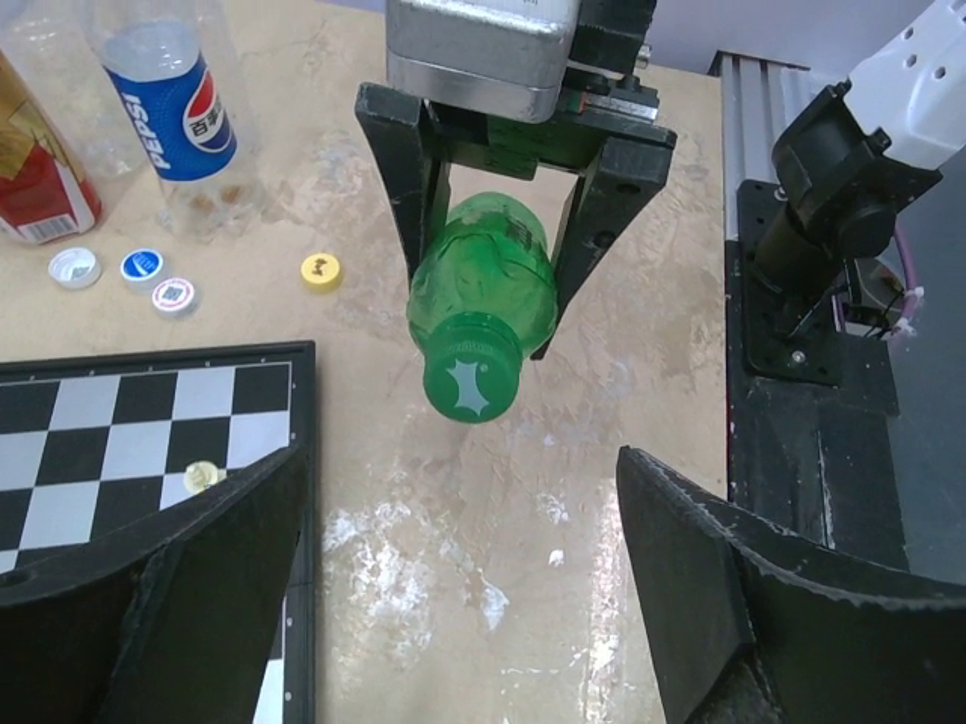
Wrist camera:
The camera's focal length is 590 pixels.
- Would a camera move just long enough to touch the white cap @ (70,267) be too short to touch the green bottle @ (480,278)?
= no
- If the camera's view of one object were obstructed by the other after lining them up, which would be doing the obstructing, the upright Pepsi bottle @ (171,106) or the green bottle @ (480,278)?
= the green bottle
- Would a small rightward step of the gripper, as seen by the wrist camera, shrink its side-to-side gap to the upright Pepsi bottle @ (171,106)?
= no
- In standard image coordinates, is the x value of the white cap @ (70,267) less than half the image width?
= yes
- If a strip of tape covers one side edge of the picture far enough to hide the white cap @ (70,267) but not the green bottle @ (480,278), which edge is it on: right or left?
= left
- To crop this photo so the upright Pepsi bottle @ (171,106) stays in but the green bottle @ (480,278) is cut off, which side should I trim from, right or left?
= right
